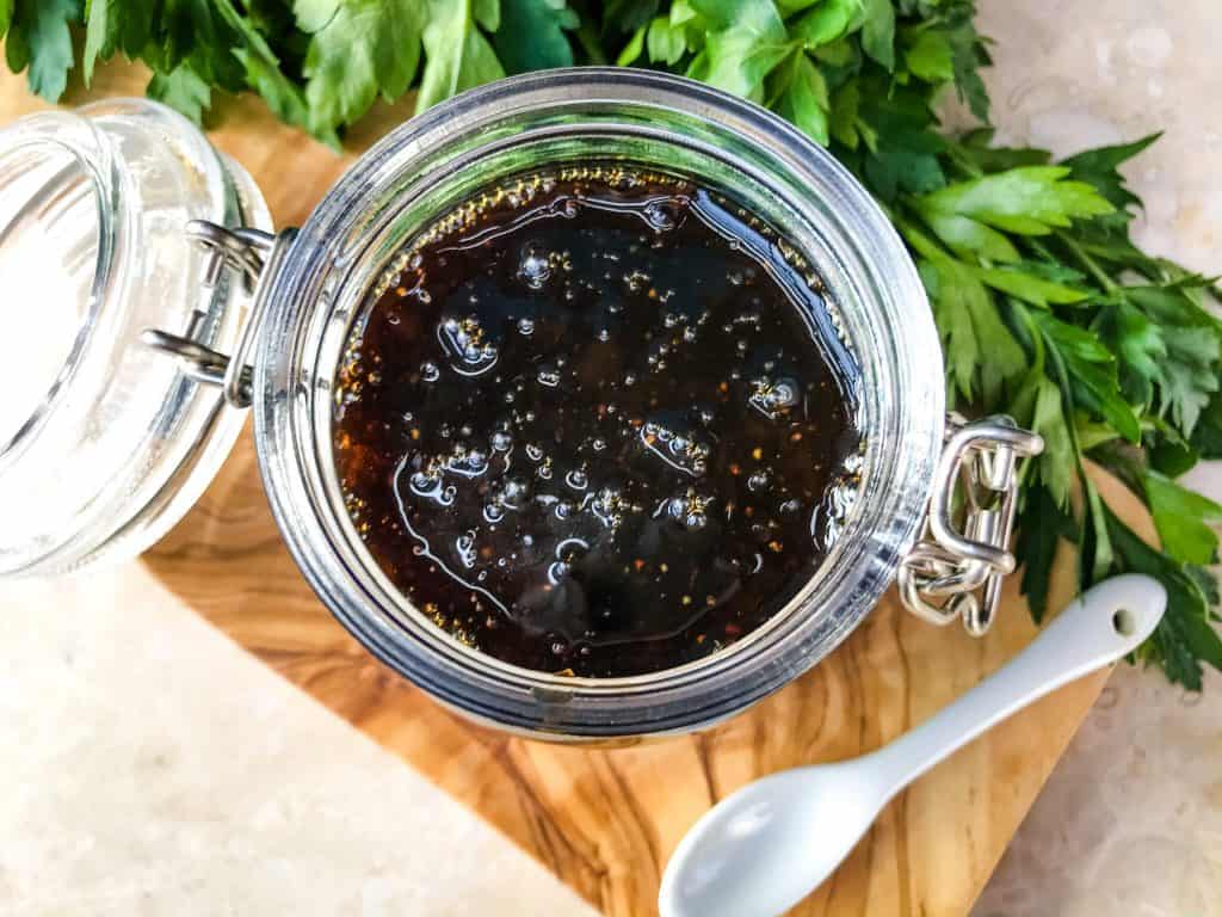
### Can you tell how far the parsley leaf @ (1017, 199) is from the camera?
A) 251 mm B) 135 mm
A) 251 mm

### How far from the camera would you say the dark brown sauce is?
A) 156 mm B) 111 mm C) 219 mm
C) 219 mm

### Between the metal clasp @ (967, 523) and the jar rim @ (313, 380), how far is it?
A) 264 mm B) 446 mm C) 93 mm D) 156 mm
C) 93 mm

